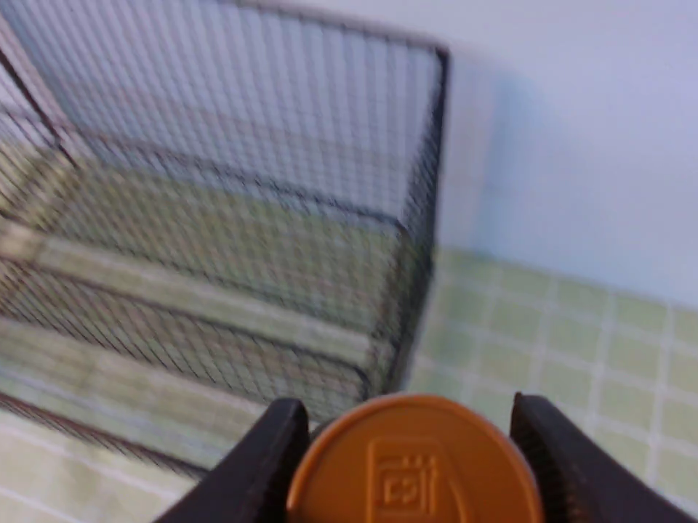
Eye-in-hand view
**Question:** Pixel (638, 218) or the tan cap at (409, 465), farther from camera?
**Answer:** Pixel (638, 218).

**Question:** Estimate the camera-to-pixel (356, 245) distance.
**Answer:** 59.3 centimetres.

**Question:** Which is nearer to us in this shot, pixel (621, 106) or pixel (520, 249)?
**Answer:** Pixel (621, 106).

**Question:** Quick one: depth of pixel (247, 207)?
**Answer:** 62.6 centimetres.

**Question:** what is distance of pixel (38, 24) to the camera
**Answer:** 49.8 centimetres.

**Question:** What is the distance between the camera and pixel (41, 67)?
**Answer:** 54.6 centimetres.

